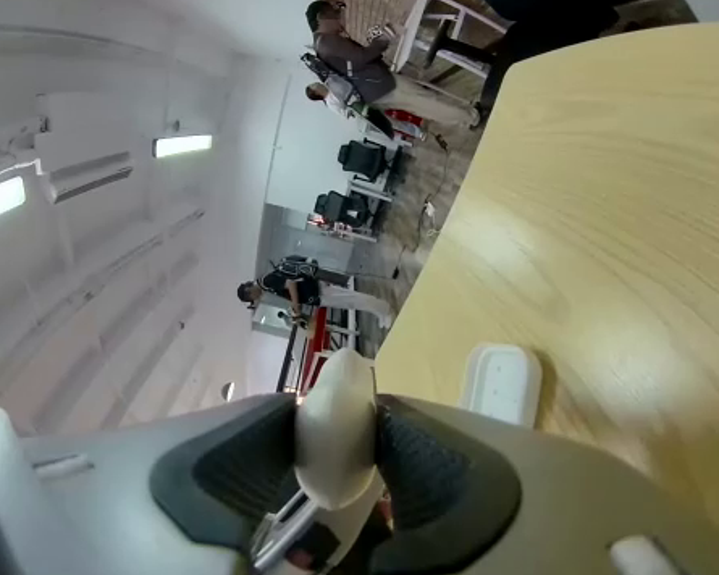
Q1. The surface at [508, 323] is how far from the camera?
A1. The surface at [508, 323] sits 0.233 m from the camera.

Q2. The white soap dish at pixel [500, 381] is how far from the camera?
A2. The white soap dish at pixel [500, 381] sits 0.214 m from the camera.

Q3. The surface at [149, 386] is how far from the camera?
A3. The surface at [149, 386] sits 3.935 m from the camera.

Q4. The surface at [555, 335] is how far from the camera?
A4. The surface at [555, 335] sits 0.177 m from the camera.

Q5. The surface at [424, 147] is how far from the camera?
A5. The surface at [424, 147] sits 2.797 m from the camera.

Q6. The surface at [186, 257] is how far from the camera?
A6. The surface at [186, 257] sits 4.449 m from the camera.

